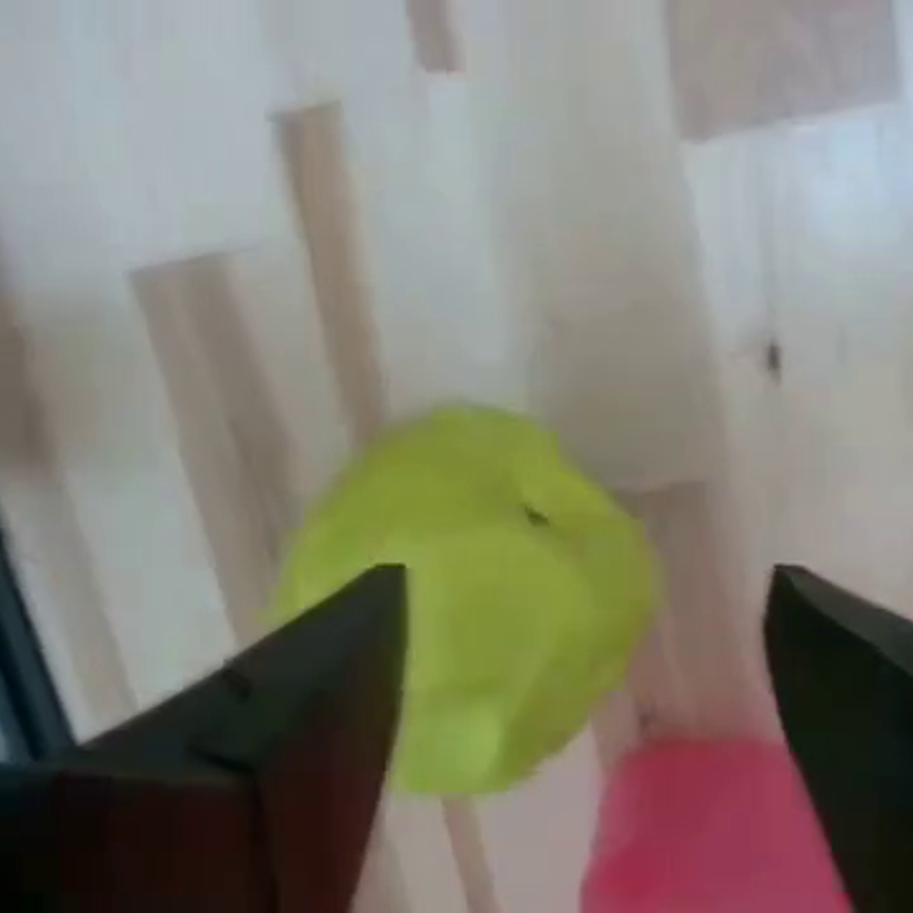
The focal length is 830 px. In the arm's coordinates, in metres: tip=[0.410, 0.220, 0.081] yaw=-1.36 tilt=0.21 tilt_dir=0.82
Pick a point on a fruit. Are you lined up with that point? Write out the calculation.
Fruit: pixel (460, 597)
Spot straight below the gripper: (595, 508)
Error right in the picture ~ -0.022 m
Error up in the picture ~ -0.011 m
Picture right, in the arm's axes = (cos(yaw), sin(yaw)) = (cos(-1.36), sin(-1.36)) = (0.209, -0.978)
Picture up, in the arm's axes = (-sin(yaw), cos(yaw)) = (0.978, 0.209)
Move = error right * picture right + error up * picture up = -0.022 * (0.209, -0.978) + (-0.011) * (0.978, 0.209) = (-0.015, 0.019) m
New position = tip + move = (0.410, 0.220) + (-0.015, 0.019) = (0.395, 0.239) m
Distance to move = sqrt((-0.015)**2 + 0.019**2) = 0.024 m
Lined up (within 0.02 m)? 0.024 >= 0.02, so no
